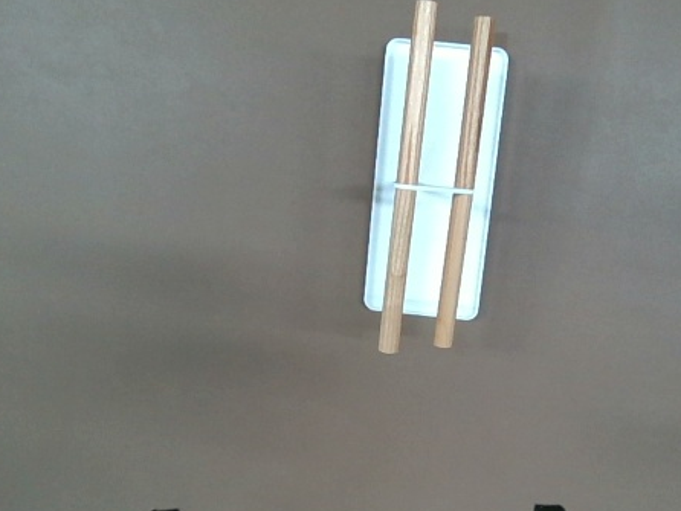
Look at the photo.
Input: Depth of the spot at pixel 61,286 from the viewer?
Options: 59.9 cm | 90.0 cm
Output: 59.9 cm
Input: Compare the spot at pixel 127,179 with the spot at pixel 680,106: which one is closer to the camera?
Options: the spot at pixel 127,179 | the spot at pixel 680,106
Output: the spot at pixel 680,106
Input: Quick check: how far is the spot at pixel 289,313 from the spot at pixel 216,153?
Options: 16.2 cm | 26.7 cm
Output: 16.2 cm
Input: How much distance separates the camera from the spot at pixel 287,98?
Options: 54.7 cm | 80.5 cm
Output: 54.7 cm
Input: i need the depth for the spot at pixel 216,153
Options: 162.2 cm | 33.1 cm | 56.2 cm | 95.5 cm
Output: 56.2 cm
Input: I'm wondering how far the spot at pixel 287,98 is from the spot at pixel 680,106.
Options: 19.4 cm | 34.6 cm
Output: 34.6 cm
